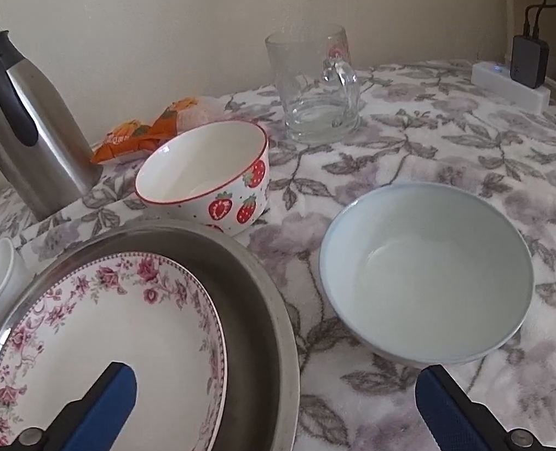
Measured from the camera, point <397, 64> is 48 centimetres away.
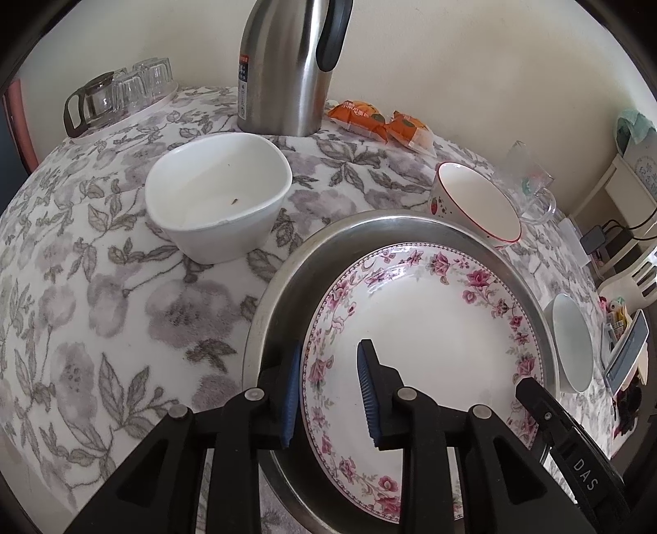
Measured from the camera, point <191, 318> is 16 centimetres away.
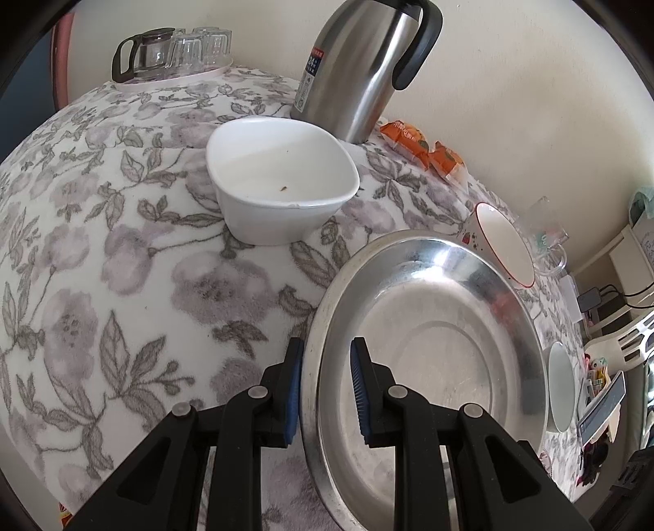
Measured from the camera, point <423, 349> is 17 centimetres away.
